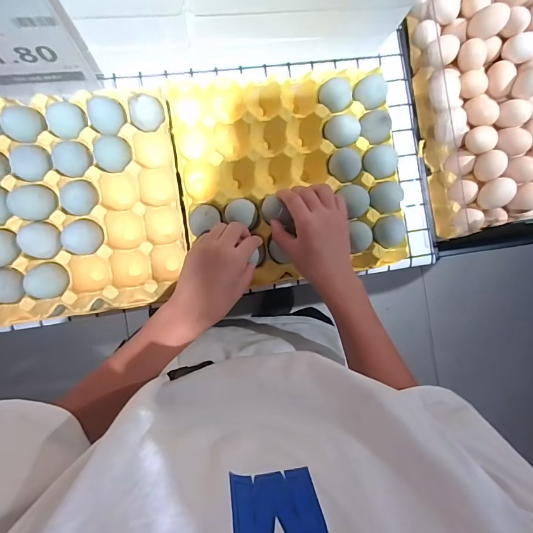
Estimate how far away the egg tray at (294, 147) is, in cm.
48.8
